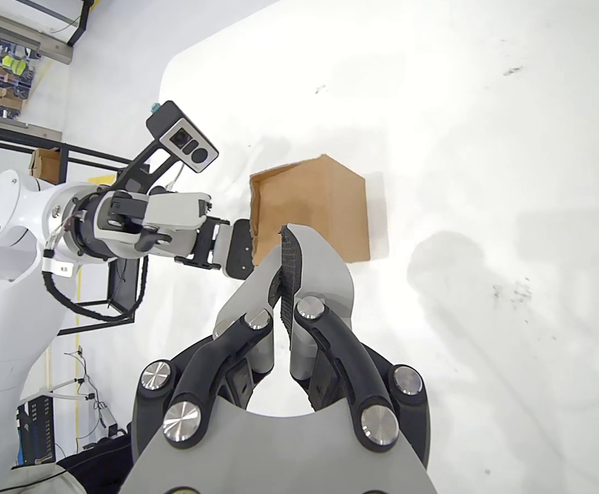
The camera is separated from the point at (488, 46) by 19.4 centimeters.
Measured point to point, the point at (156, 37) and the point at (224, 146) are 220.1 centimeters apart.
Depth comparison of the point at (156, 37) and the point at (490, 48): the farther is the point at (156, 37).
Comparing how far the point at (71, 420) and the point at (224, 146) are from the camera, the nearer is the point at (224, 146).
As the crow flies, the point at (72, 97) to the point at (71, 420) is 338.1 centimeters.
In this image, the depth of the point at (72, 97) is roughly 281.7 centimeters.
